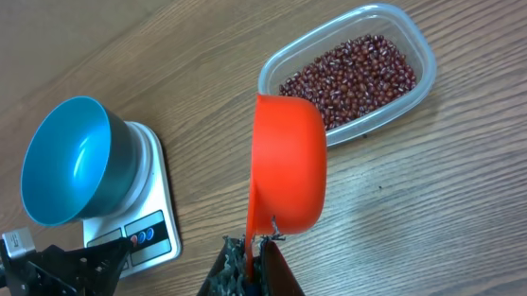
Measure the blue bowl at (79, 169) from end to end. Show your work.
Physical size ≈ 16.3 cm
Endpoints: (40, 223), (113, 114)
Apparent size = √((113 − 40)² + (223 − 114)²) = 131 px
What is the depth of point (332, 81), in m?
0.321
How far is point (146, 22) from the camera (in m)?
0.566
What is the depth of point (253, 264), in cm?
7.7
